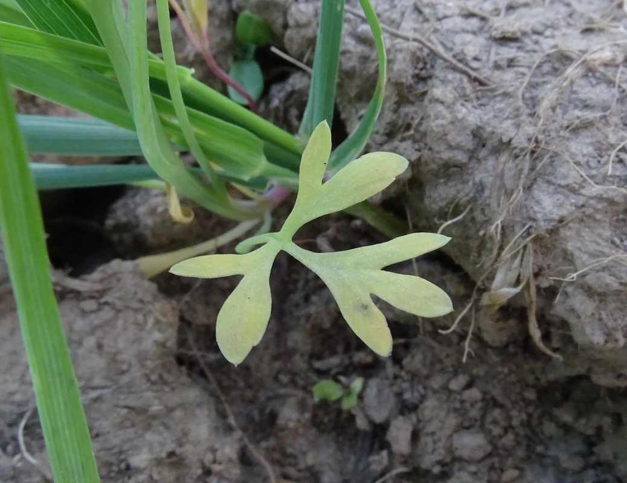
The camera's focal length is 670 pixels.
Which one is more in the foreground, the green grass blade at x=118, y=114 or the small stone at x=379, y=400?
The green grass blade is in front.
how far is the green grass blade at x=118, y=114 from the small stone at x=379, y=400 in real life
Just about 7.4cm.
